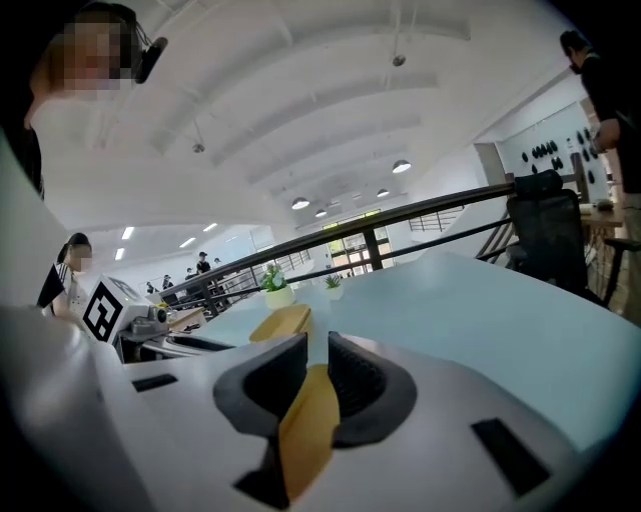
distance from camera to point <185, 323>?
865 millimetres from the camera.

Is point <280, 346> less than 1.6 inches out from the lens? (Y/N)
N

